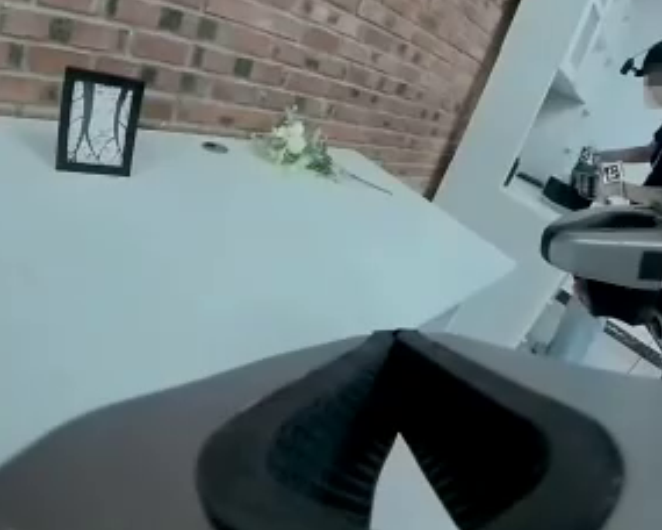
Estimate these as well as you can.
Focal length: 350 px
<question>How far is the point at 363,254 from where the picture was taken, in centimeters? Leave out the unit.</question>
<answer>59.0</answer>
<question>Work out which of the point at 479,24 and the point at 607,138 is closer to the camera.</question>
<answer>point at 479,24</answer>
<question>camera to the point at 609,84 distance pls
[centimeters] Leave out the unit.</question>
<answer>151.6</answer>
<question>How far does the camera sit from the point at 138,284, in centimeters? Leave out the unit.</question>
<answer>38.0</answer>
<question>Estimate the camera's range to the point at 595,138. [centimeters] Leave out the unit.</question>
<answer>167.2</answer>
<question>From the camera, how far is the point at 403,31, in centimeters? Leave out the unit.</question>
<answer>84.6</answer>
